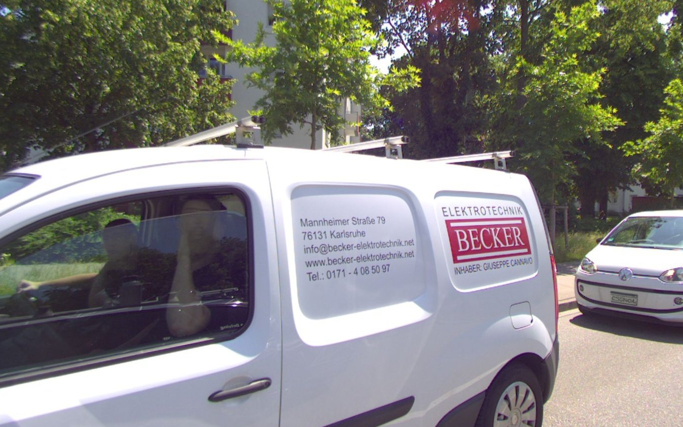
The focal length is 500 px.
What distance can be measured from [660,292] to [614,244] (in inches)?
47.2

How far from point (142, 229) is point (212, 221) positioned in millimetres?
229

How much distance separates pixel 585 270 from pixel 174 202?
20.8 ft

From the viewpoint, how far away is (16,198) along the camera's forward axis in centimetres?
154

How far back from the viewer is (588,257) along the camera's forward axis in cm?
676

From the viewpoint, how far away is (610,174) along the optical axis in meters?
24.6

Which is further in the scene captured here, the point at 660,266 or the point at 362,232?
the point at 660,266

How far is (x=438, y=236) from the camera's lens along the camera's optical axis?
8.36ft

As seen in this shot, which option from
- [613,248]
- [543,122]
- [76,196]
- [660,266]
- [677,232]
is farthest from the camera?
[543,122]

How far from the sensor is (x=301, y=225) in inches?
81.3

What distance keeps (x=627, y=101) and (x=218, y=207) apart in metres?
25.7

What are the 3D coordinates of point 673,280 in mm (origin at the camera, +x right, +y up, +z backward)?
(3959, -769, -5752)

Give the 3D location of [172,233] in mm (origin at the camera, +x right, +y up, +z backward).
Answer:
(-598, -68, -1801)

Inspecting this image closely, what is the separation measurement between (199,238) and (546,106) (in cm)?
1282

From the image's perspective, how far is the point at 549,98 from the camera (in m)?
13.0

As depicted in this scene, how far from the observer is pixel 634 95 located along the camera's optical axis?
74.7 ft

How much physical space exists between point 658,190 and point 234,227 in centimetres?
4542

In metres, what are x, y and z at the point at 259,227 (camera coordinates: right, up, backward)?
(-0.31, -0.05, -1.90)

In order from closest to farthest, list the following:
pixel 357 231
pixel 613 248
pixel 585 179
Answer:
pixel 357 231, pixel 613 248, pixel 585 179

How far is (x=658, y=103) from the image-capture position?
74.1 ft

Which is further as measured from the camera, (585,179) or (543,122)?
(585,179)

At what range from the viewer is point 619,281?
618cm

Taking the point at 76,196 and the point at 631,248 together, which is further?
the point at 631,248
